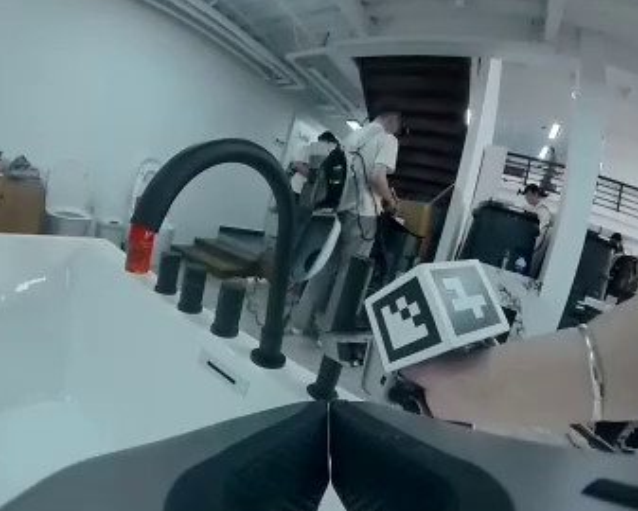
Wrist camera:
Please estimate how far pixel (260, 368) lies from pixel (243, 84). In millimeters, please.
About 4896 mm apart.
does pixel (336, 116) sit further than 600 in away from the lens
No.
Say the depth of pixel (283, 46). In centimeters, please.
Its depth is about 404.9 cm.
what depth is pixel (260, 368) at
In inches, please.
Its depth is about 19.8 in.
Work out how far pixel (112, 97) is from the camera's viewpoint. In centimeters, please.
274.8 cm, roughly.
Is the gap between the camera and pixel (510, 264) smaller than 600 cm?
Yes.
